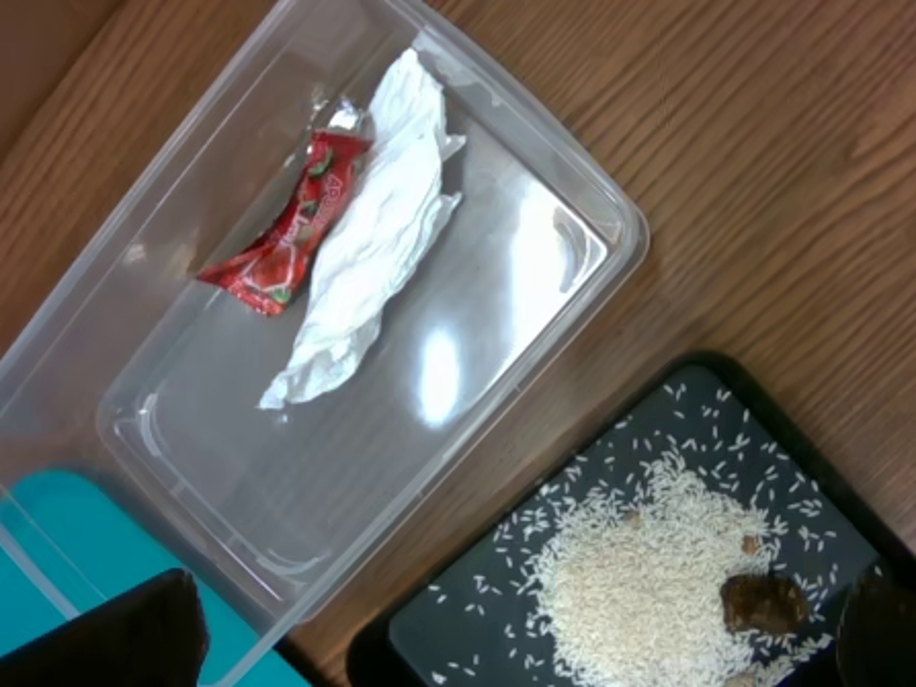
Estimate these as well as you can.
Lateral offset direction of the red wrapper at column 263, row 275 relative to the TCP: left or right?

My answer: left.

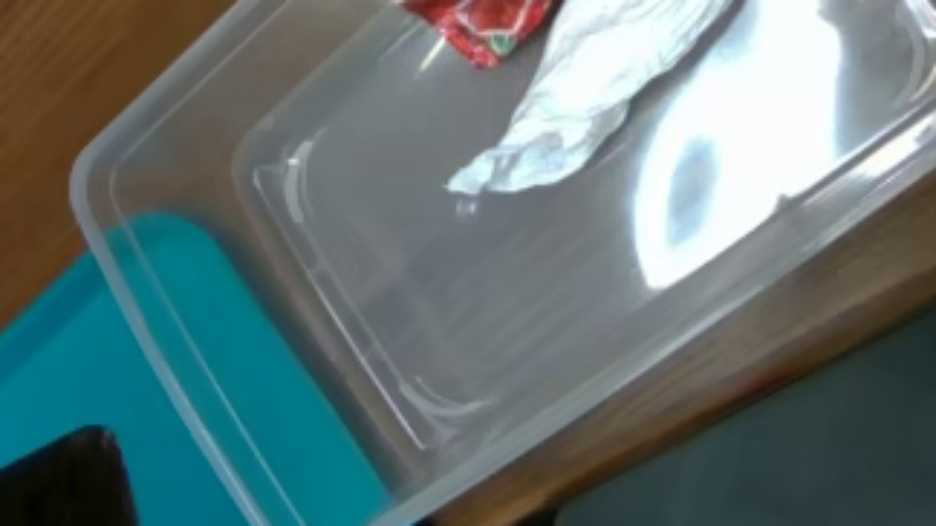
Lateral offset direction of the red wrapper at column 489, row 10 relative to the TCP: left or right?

My answer: left.

